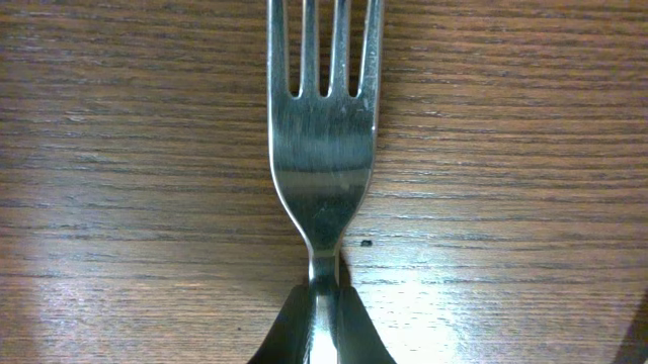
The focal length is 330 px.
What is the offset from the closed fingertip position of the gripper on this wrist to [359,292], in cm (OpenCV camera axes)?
(1.2, -0.1, 0.3)

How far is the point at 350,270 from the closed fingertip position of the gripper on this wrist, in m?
0.012

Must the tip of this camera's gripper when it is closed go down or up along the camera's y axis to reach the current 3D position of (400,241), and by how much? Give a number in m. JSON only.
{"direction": "up", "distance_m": 0.018}

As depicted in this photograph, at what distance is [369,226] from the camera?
0.091 meters

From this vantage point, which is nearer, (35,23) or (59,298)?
(35,23)

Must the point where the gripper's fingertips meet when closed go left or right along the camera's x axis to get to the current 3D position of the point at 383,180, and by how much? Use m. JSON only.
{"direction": "right", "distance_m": 0.017}

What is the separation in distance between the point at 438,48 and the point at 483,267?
0.063 metres

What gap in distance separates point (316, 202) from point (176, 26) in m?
0.053

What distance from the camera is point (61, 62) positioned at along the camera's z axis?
0.077 meters

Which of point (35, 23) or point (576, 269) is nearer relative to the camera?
point (35, 23)

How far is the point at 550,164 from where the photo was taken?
8.7 centimetres

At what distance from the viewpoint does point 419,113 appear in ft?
0.272

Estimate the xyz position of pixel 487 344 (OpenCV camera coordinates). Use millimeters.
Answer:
(54, 53, 105)

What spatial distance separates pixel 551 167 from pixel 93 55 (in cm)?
11.9

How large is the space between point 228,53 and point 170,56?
0.014 meters

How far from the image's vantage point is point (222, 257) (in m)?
0.093

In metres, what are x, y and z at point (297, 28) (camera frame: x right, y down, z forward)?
(-0.005, -0.035, 0.075)

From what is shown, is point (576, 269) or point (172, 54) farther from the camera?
point (576, 269)

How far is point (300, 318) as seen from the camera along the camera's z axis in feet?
0.237

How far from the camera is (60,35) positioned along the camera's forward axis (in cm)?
7.5

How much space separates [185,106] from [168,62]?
0.011m

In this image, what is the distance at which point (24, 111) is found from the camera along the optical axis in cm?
8.0

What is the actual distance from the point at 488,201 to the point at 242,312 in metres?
0.078

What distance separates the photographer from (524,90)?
3.20 inches

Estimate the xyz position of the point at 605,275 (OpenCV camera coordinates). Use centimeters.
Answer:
(8.6, 2.9, 9.8)
